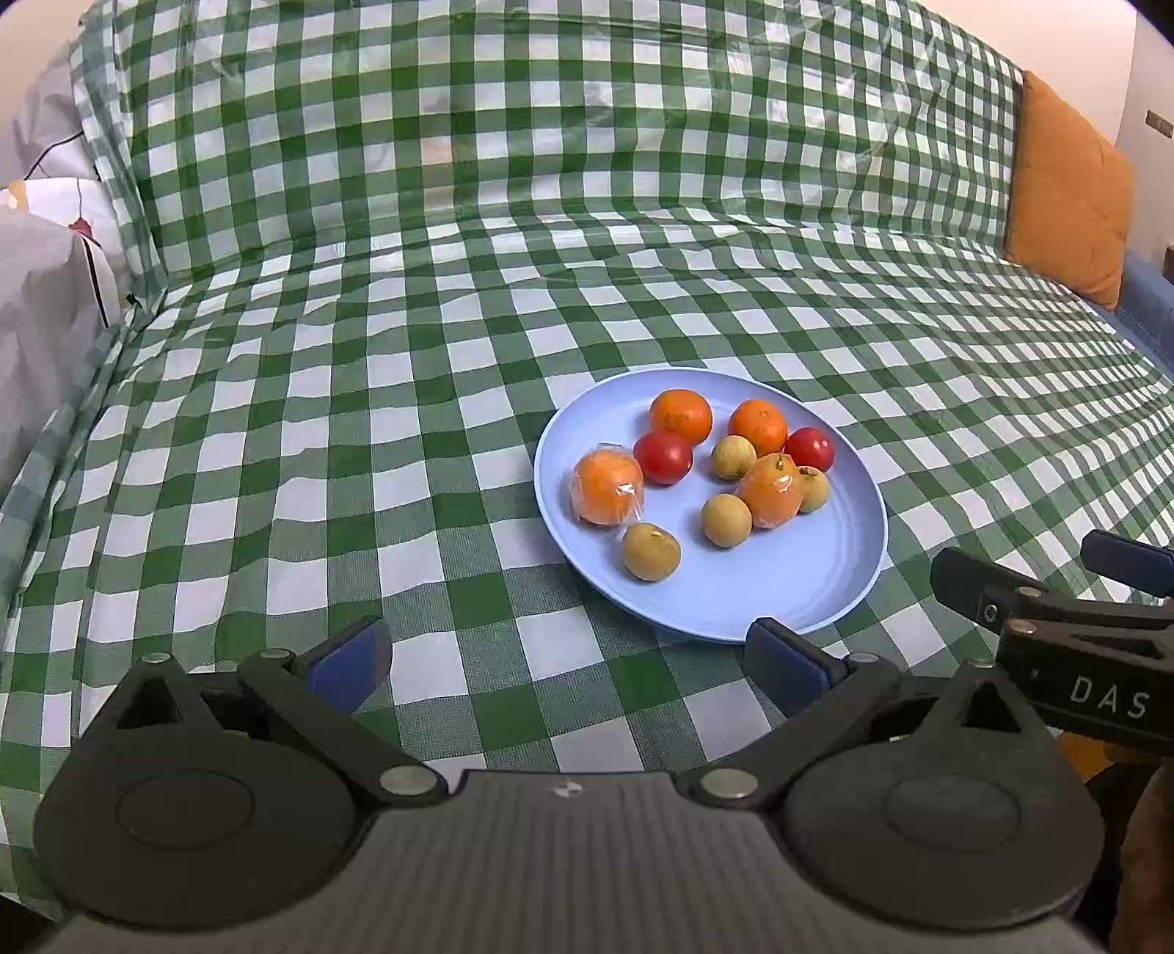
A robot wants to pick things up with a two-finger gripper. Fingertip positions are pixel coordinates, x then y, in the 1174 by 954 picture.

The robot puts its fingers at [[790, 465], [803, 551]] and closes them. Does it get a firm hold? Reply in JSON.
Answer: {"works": false, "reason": "slips"}

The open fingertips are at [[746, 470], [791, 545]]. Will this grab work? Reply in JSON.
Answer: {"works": true}

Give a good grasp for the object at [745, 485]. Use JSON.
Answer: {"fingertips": [[721, 480], [771, 549]]}

